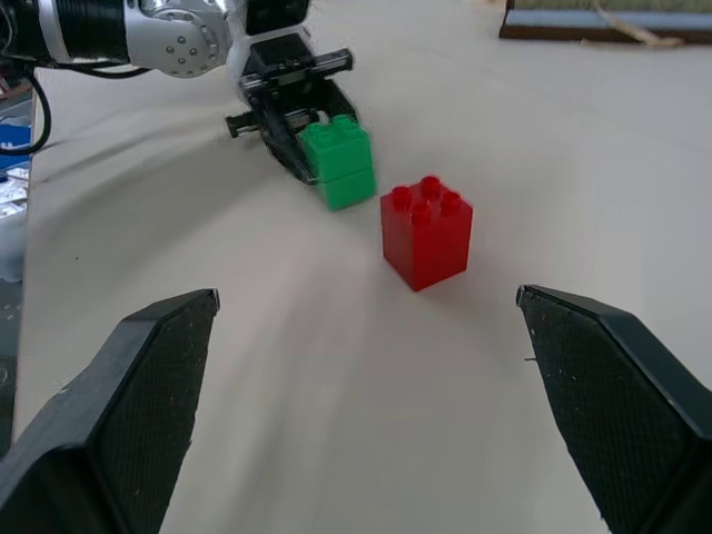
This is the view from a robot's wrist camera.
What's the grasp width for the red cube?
Somewhere near 4.2 centimetres.
